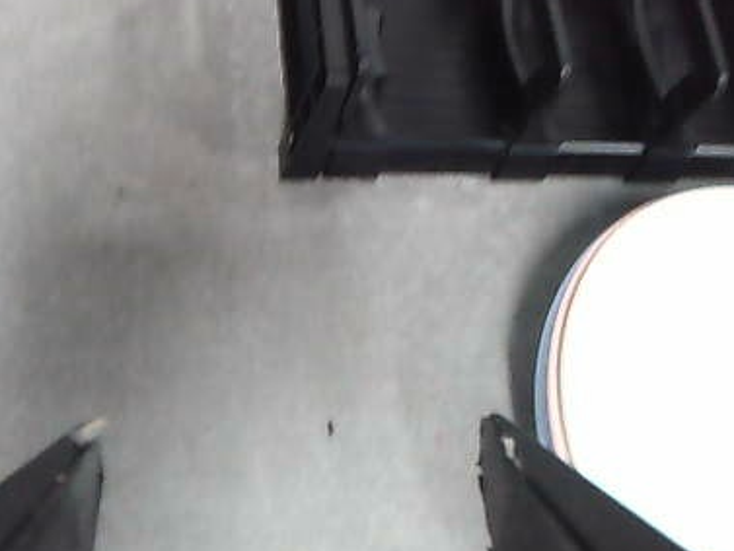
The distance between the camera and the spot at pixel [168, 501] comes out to 31.3 centimeters.
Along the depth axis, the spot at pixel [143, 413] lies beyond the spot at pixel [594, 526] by 22.7 centimeters.
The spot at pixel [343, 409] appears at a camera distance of 34.2 centimeters.
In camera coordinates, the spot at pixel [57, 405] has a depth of 31.2 centimeters.
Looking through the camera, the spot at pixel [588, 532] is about 9.1 centimeters away.
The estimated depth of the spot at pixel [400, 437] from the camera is 34.5 centimeters.
